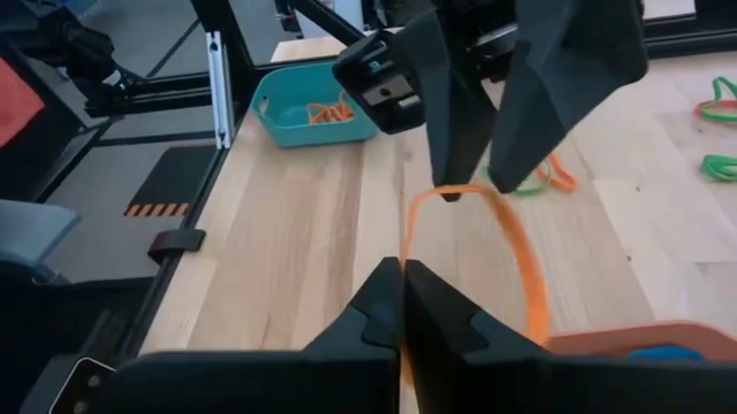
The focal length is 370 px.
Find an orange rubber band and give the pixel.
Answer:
(524, 270)

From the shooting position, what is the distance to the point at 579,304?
11.47 inches

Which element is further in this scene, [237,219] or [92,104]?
[92,104]

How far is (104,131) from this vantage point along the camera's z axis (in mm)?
2167

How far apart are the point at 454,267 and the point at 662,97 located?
0.343 meters

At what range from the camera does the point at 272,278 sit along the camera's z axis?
35.1 cm

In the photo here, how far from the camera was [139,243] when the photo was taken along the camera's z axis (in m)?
1.534

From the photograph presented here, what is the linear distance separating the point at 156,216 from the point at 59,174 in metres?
0.785

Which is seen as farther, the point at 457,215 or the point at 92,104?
the point at 92,104

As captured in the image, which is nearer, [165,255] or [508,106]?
[508,106]

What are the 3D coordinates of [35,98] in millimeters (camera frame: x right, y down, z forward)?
(-1747, -577, 1928)

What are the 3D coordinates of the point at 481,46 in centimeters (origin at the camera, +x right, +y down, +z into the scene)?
(4.9, -7.2, 16.4)

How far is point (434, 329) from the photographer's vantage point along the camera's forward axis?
0.237ft

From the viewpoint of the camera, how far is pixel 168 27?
2990 millimetres

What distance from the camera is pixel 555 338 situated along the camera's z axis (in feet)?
0.734

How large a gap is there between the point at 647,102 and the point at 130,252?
5.623ft

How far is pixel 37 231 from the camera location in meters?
0.542

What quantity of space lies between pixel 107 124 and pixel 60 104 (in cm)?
23.5
